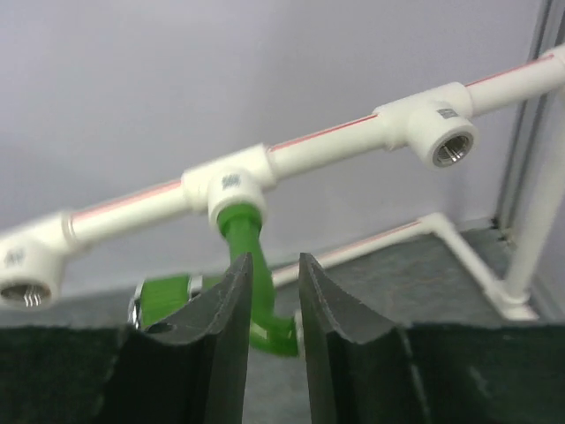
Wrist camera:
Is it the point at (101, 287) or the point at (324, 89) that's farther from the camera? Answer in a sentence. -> It would be the point at (101, 287).
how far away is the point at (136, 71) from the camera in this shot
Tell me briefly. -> 0.464 meters from the camera.
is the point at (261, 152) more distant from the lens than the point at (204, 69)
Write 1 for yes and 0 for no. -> 0
